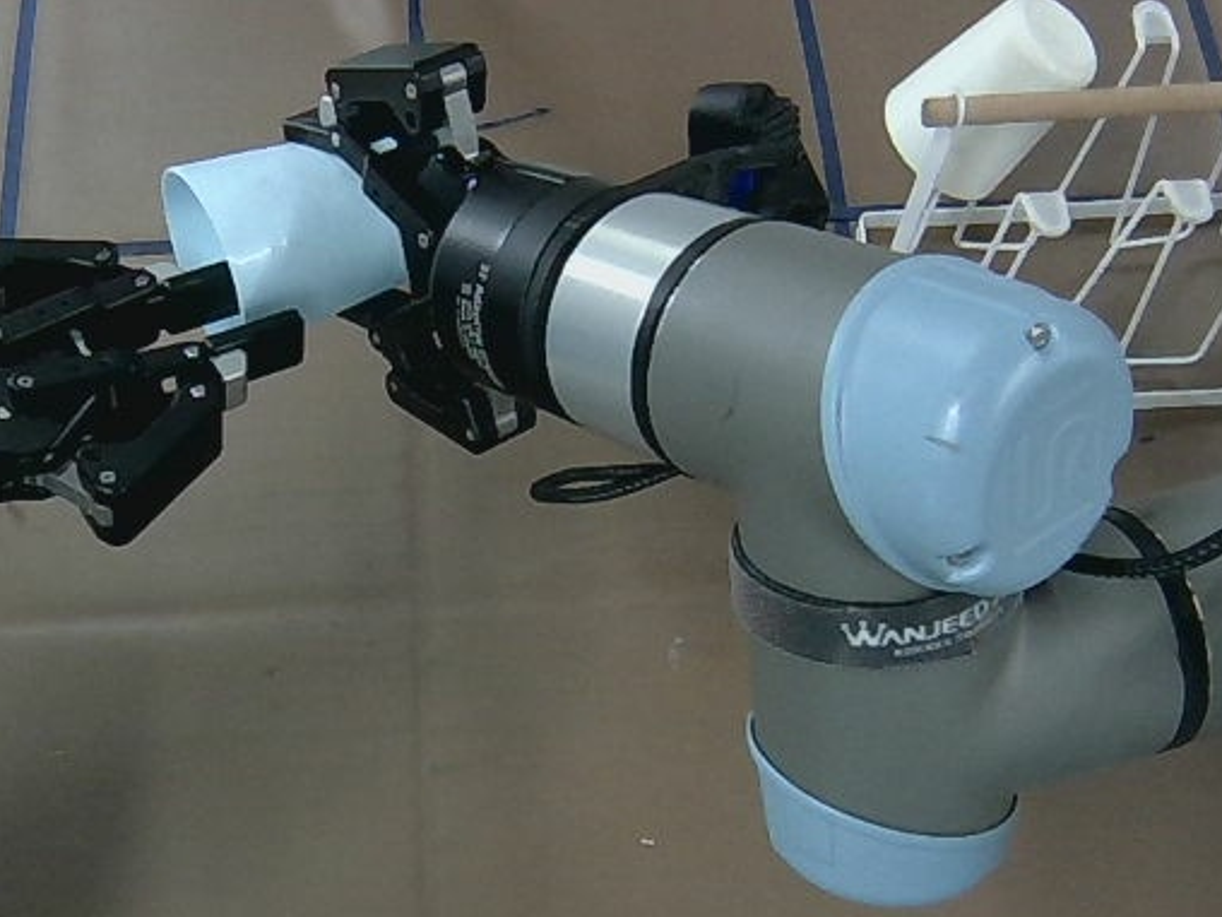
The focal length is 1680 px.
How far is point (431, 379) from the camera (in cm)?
64.1
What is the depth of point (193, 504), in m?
0.917
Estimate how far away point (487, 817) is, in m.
0.835
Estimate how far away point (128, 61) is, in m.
1.048
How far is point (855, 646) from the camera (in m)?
0.451
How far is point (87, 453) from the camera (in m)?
0.542
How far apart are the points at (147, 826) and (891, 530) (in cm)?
51.1
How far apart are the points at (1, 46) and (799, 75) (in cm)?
49.6
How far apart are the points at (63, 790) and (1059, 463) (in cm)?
57.2
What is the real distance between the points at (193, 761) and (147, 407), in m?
0.316
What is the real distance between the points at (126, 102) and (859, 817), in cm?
73.7
